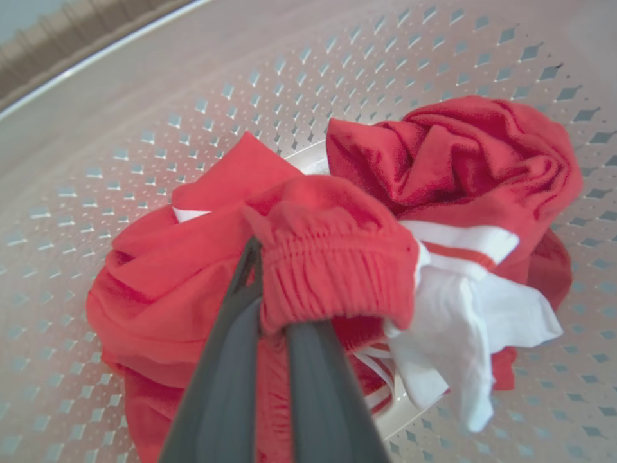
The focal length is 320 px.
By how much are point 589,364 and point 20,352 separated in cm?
26.1

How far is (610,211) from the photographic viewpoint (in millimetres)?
160

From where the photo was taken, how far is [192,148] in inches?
5.45

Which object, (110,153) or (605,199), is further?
(605,199)

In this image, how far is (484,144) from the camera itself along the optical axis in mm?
121

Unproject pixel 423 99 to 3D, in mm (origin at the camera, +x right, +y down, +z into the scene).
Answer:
(69, -78, 189)

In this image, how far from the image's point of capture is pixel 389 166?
14.4cm

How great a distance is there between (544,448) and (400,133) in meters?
0.160

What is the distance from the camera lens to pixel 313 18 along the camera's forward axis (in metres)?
0.113

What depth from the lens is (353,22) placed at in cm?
12.5

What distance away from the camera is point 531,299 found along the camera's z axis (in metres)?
0.169

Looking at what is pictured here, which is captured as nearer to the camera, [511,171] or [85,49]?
[85,49]

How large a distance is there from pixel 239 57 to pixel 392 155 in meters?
0.078

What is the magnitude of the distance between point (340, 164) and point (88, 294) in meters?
0.137

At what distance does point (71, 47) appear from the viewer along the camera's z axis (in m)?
0.073

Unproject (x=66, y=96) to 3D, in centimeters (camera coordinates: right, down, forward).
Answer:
(-6.8, -3.8, 8.0)

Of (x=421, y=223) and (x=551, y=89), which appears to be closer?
(x=421, y=223)

